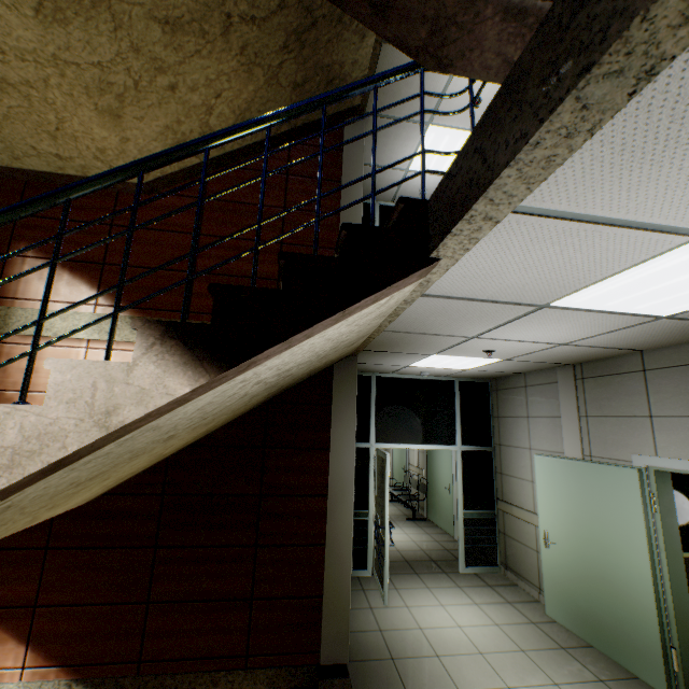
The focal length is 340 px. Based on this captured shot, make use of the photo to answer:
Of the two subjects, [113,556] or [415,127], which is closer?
[113,556]

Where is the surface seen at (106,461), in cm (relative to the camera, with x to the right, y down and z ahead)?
(-124, 61, 179)

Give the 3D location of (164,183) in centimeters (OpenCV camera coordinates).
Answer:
(-221, -197, 422)

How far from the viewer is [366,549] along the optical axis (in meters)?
5.66

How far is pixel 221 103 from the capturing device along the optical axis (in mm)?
3666

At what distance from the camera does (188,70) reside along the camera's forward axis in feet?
10.5

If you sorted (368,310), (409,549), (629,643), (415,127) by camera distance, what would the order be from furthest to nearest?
(409,549) → (415,127) → (629,643) → (368,310)

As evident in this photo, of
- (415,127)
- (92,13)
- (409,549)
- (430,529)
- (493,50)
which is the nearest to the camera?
(493,50)

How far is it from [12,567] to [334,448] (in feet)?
10.8

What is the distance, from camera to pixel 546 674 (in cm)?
349

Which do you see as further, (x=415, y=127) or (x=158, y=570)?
(x=415, y=127)

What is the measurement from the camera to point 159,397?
1313mm

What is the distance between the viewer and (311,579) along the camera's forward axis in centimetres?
368

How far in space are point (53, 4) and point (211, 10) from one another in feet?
3.67

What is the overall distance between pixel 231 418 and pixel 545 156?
325 centimetres

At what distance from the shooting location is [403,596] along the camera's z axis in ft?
16.1

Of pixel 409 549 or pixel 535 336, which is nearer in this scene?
pixel 535 336

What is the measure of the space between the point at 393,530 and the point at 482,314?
6873 mm

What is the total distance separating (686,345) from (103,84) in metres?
5.82

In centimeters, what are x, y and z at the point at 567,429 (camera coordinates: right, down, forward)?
(302, 114, 466)

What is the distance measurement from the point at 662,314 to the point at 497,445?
423 cm

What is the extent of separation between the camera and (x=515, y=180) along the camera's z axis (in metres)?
1.09

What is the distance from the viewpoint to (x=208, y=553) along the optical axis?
358 centimetres
